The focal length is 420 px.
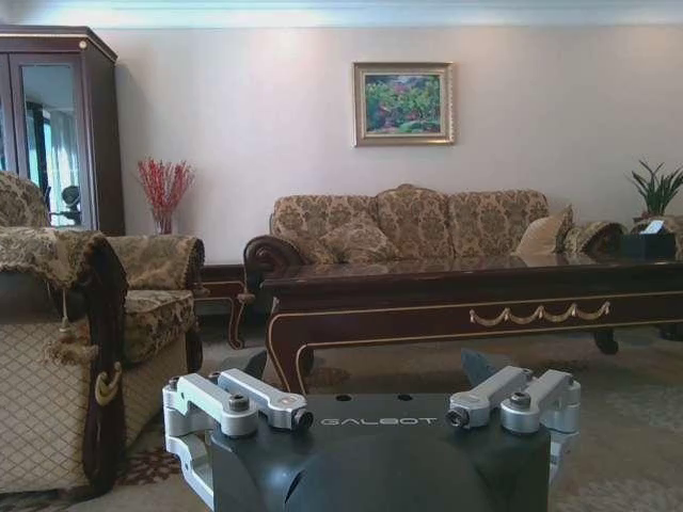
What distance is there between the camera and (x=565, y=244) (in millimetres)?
2569

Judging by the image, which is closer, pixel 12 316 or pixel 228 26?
pixel 12 316

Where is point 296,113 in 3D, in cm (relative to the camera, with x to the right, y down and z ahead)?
(-35.8, -113.9, 321.4)

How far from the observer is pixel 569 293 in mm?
1281

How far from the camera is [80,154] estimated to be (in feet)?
8.892

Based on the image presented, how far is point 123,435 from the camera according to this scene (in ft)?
3.745

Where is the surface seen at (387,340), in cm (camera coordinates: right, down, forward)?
(13.4, 23.4, 125.0)

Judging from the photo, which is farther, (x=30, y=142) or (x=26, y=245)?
(x=30, y=142)

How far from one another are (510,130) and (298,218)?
185.3 centimetres

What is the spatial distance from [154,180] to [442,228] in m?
2.056

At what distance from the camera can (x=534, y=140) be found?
10.985 ft

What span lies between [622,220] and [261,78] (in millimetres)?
3081

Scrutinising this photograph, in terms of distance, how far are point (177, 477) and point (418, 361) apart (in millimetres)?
1264

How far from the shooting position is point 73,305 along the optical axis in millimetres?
897

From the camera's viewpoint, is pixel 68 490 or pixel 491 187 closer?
pixel 68 490

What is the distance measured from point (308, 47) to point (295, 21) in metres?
0.218

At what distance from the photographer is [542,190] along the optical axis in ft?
11.028

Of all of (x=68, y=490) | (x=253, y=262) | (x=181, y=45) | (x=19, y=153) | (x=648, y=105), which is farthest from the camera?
(x=648, y=105)

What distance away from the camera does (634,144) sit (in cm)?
340.2

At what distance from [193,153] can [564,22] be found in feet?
10.195

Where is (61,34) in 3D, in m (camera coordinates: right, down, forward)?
(-1.783, -1.443, 2.637)

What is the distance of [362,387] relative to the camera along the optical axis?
1.734 m

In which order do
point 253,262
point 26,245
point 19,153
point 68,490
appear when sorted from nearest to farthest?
point 26,245, point 68,490, point 253,262, point 19,153
